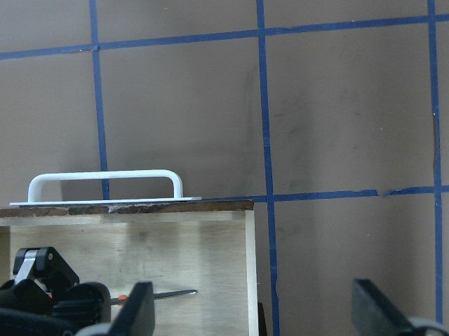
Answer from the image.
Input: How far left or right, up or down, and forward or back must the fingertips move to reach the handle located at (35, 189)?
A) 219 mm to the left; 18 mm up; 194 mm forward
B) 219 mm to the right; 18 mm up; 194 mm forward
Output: A) 219 mm to the left; 18 mm up; 194 mm forward
